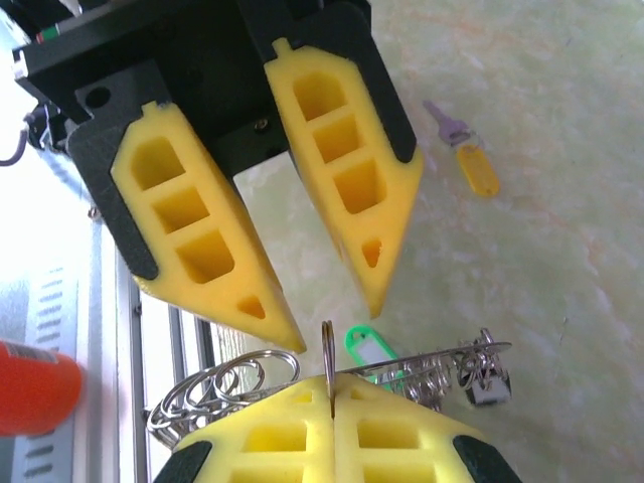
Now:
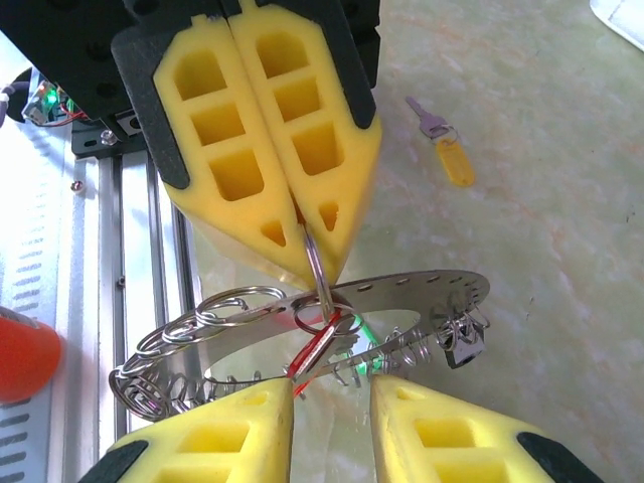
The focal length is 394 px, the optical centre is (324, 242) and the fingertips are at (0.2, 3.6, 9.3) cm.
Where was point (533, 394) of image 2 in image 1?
[569, 427]
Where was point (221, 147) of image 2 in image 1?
[186, 232]
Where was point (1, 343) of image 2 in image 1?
[23, 382]
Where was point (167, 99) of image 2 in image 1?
[126, 192]
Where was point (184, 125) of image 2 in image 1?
[146, 215]
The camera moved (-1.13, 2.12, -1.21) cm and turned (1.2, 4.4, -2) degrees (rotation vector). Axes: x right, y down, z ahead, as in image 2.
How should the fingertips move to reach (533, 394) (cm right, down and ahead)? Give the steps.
In image 1: (569, 427)
Lens distortion: small
With the camera's turn undone = (569, 427) rotated by (-1.2, -4.4, 2) degrees = (525, 437)
Parallax in y = 437 − 394 = 43 px
Pixels from centre = 437 − 242 = 195 px
Depth = (focal length × move down − pixels from centre × move ahead) ÷ parallax = (394 × 2.12 − 195 × (-1.21)) ÷ 43 = (835.28 − (-235.95)) ÷ 43 = 1071.23 ÷ 43 = 24.9 cm
Right of the camera ≈ 13.4 cm
Down from the camera ≈ 9.8 cm
From the fingertips = (right, down, depth) − fingertips = (13.4, 9.8, 24.9) − (0.2, 3.6, 9.3) = (13.2, 6.2, 15.6) cm
Between the fingers? no
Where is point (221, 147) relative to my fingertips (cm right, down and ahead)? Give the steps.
In image 1: (186, 232)
Lens distortion: small
With the camera's turn undone = (186, 232) rotated by (-1.2, -4.4, 2) degrees = (151, 235)
Parallax in y = 235 − 147 = 88 px
Pixels from centre = 235 − 242 = -7 px
Depth = (focal length × move down − pixels from centre × move ahead) ÷ parallax = (394 × 2.12 − (-7) × (-1.21)) ÷ 88 = (835.28 − 8.47) ÷ 88 = 826.81 ÷ 88 = 9.4 cm
Right of the camera = (x − centre x) × depth ÷ focal length = (221 − 324) × 9.4 ÷ 394 = -2.5 cm
Down from the camera = (y − centre y) × depth ÷ focal length = (147 − 242) × 9.4 ÷ 394 = -2.3 cm
From the fingertips = (right, down, depth) − fingertips = (-2.5, -2.3, 9.4) − (0.2, 3.6, 9.3) = (-2.7, -5.9, 0.1) cm
Between the fingers? no
